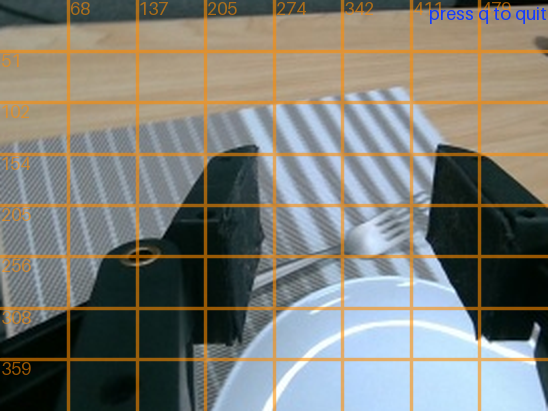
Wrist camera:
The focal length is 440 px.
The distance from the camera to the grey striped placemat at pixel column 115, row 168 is 27.6 cm.
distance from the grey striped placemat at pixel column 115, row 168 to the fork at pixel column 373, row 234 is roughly 16.2 cm
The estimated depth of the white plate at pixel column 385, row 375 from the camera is 22.5 cm.
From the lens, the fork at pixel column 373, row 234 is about 26.4 cm away.
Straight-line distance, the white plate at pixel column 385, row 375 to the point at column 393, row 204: 11.6 cm.
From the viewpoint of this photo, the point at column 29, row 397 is 6.6 cm away.
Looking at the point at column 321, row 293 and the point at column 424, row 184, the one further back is the point at column 424, row 184.
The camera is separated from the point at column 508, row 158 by 34.3 cm.
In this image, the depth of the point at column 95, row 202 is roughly 26.1 cm.
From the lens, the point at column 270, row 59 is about 36.3 cm away.
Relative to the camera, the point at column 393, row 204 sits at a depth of 29.4 cm.
